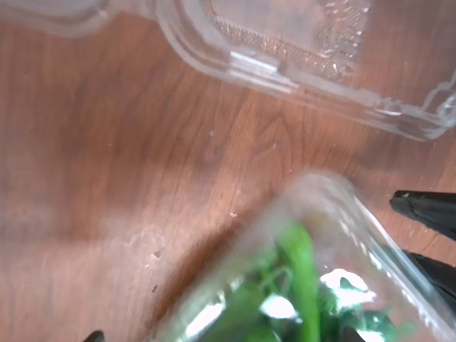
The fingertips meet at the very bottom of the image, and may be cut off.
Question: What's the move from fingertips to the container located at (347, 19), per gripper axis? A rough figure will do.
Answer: Right: 0.06 m, then up: 0.09 m, then forward: 0.10 m.

